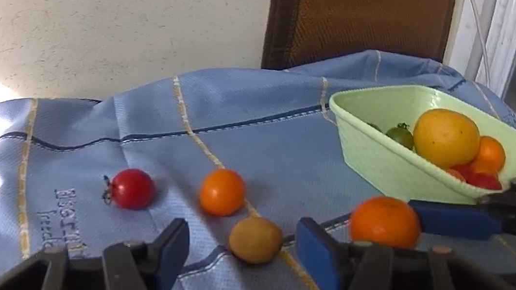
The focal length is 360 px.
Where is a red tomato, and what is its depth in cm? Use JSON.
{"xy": [132, 188], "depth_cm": 21.8}
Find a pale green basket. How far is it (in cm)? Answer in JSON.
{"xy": [402, 175], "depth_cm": 23.9}
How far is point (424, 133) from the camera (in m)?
0.283
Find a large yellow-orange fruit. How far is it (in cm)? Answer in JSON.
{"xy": [445, 135], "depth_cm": 26.7}
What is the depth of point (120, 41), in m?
0.359
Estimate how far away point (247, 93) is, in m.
0.367
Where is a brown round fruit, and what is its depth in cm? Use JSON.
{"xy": [256, 238], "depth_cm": 18.8}
